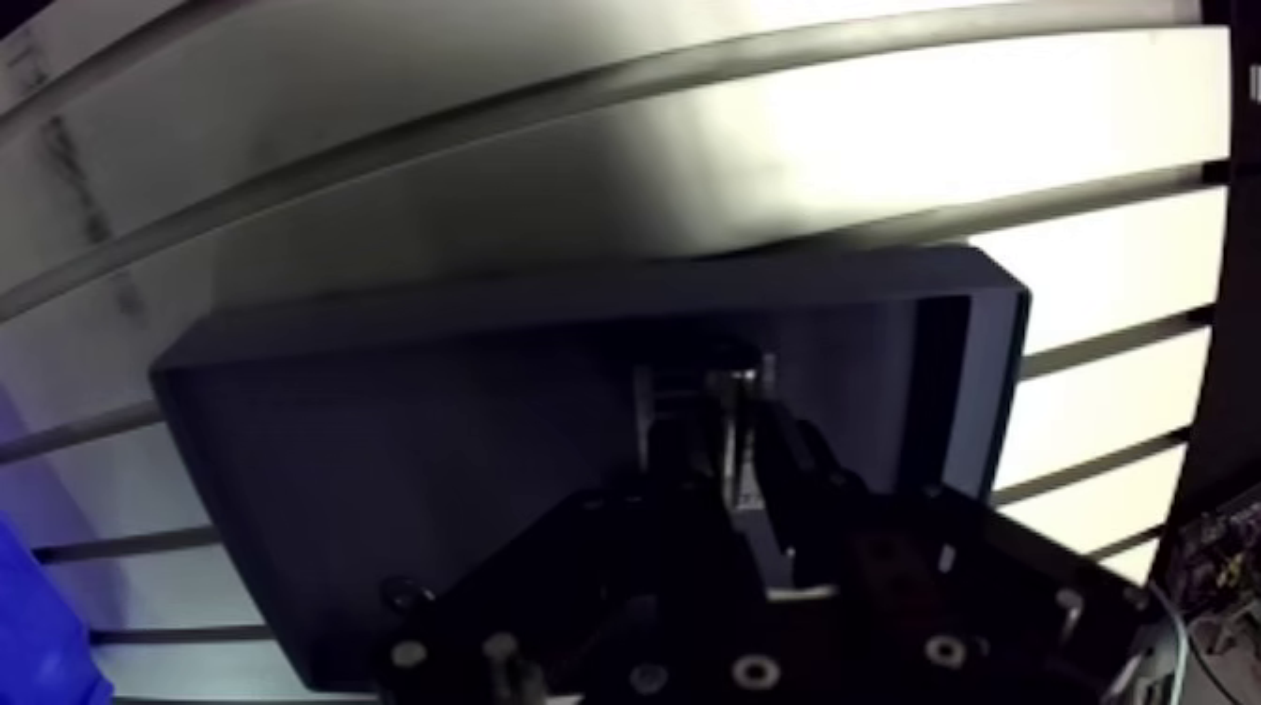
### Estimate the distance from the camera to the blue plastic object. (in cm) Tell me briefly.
Its depth is about 21.5 cm.

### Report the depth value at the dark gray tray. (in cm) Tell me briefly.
19.1 cm from the camera.

